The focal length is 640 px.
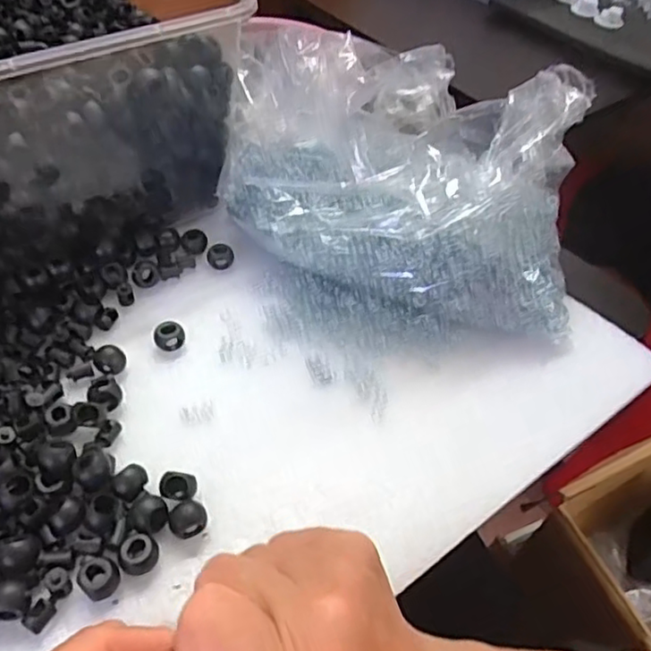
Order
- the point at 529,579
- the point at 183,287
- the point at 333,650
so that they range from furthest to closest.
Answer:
the point at 529,579
the point at 183,287
the point at 333,650

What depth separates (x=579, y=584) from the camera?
19.49 inches

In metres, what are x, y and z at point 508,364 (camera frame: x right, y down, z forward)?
(0.109, 0.023, 0.379)

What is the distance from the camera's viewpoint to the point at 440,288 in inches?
14.81

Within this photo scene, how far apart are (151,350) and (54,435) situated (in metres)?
0.073

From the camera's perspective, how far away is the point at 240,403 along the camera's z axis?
353 mm

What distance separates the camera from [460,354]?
14.96 inches

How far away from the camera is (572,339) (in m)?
0.392

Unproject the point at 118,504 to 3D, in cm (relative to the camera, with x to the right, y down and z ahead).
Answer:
(-9.9, 8.5, 30.3)

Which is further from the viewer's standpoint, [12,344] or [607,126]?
[607,126]

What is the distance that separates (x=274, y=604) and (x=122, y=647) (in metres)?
0.062

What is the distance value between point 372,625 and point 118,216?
12.00 inches

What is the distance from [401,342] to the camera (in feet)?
1.261

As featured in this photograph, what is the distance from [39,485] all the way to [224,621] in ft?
0.479

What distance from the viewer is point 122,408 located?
0.348 meters

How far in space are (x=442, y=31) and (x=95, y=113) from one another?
0.614m

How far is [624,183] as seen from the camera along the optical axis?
887mm

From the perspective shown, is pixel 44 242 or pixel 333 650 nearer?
pixel 333 650

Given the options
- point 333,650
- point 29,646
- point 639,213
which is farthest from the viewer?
point 639,213

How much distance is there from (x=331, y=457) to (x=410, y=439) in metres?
0.044

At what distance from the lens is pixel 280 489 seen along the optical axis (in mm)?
323

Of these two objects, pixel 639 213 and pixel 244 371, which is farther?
pixel 639 213

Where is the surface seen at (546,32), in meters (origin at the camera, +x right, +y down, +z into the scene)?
(0.245, -0.325, 0.706)
